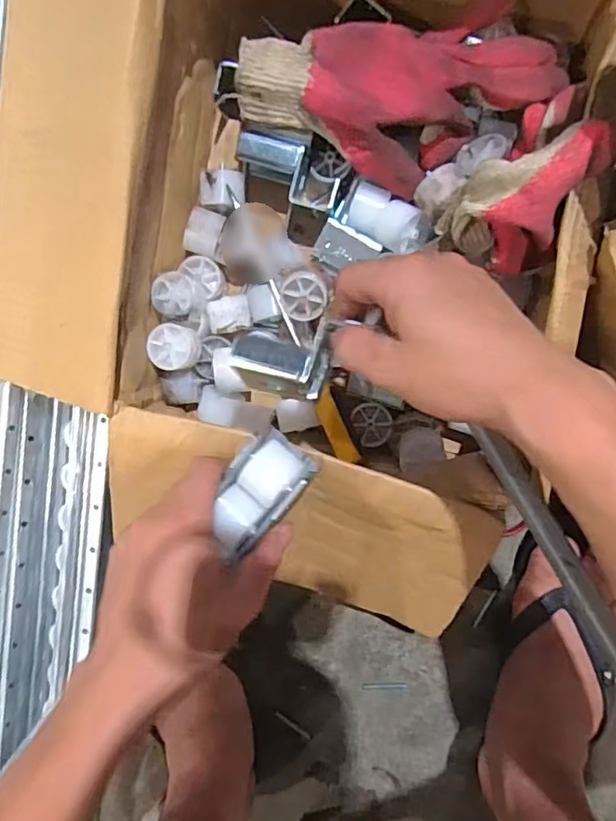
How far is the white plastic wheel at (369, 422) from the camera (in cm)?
43.5
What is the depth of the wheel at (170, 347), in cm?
41.7
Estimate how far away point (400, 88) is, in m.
0.355
